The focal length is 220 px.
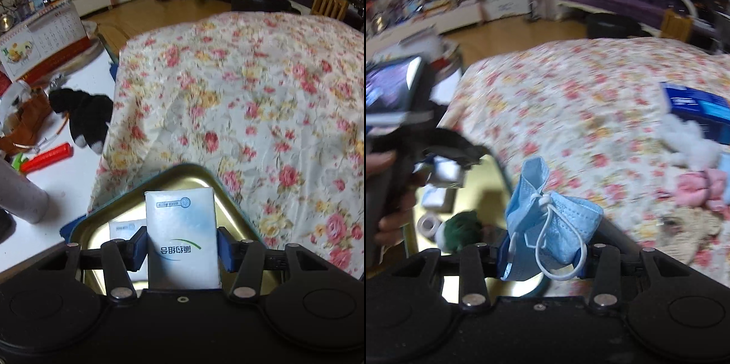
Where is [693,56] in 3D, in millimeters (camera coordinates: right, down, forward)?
(461, -393, 517)

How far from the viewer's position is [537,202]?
119mm

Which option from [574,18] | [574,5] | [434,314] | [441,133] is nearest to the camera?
[434,314]

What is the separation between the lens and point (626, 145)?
330 mm

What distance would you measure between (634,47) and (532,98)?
405 millimetres

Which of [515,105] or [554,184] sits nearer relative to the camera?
[554,184]

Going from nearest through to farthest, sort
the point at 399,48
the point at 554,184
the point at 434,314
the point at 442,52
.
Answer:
the point at 434,314 < the point at 554,184 < the point at 399,48 < the point at 442,52

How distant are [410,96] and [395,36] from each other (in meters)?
2.536

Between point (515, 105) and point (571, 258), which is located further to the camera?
point (515, 105)

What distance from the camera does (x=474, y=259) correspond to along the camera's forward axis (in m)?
0.080

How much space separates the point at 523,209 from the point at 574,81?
376mm

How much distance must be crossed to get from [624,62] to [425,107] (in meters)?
0.503

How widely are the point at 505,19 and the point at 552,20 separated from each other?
1.953 feet

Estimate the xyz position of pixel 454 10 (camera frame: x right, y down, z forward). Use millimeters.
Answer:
(-949, -1779, 1675)

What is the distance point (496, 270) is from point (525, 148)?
0.912 feet

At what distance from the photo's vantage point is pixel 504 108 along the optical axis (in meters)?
0.420

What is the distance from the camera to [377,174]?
13.9cm

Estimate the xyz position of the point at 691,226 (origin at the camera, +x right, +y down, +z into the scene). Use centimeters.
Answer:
(16.5, 5.0, 21.6)

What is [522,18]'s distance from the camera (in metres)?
2.010

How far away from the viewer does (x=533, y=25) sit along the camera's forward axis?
1.856m

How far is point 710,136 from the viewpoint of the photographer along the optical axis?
31.7cm

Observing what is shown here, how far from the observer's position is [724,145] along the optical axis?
12.51 inches

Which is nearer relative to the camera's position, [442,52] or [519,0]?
[442,52]
